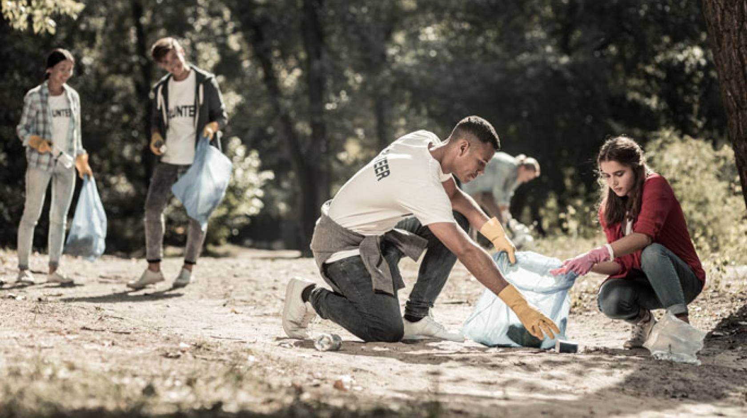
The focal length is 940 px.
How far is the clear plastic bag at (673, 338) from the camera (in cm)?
517.2
